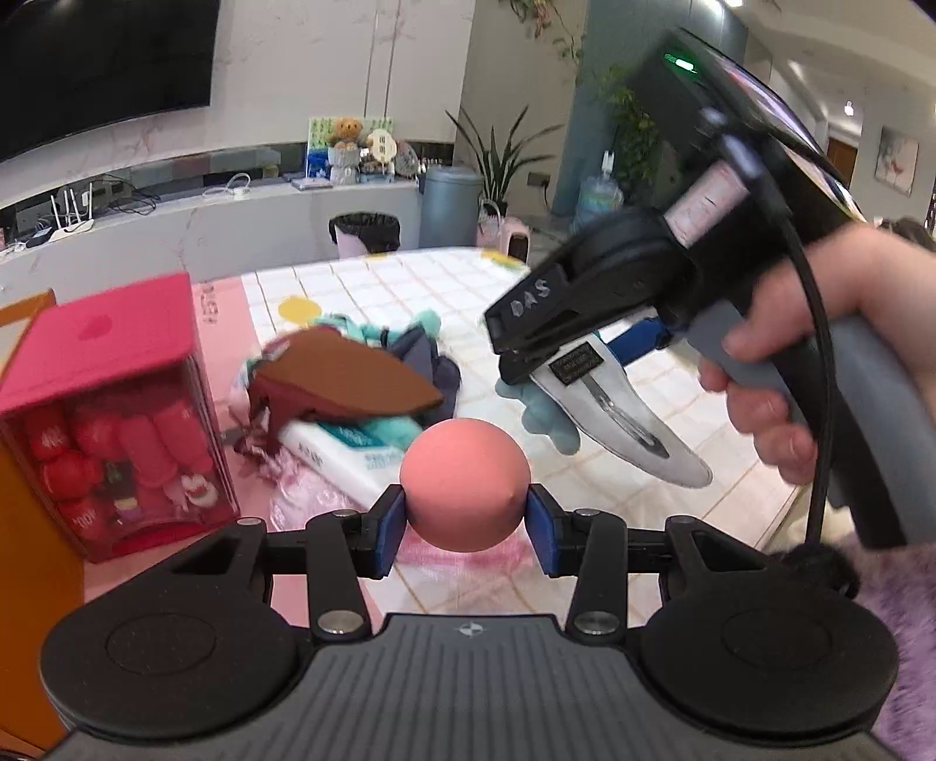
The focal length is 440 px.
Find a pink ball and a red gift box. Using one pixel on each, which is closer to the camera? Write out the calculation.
Pink ball: pixel (465, 486), depth ≈ 13.2 cm
Red gift box: pixel (112, 422), depth ≈ 15.6 cm
Compare the depths: 13.2 < 15.6
Closer: pink ball
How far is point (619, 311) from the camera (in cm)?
17.1
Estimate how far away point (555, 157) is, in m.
2.118
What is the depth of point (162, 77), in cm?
96.2
